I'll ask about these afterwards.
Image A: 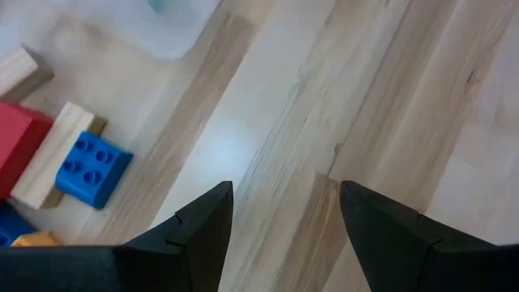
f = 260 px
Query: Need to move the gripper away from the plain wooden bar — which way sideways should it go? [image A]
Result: right
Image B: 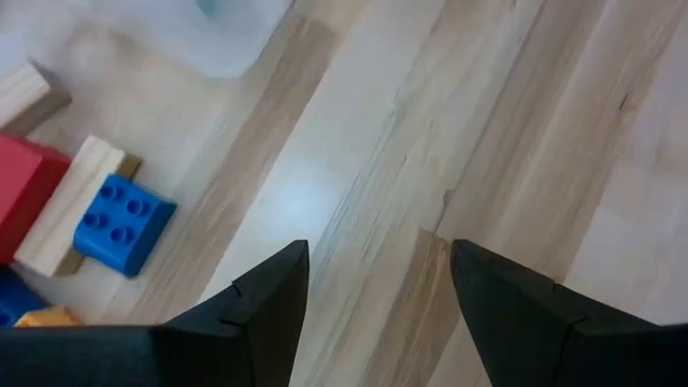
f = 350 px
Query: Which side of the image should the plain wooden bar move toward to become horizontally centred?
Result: right
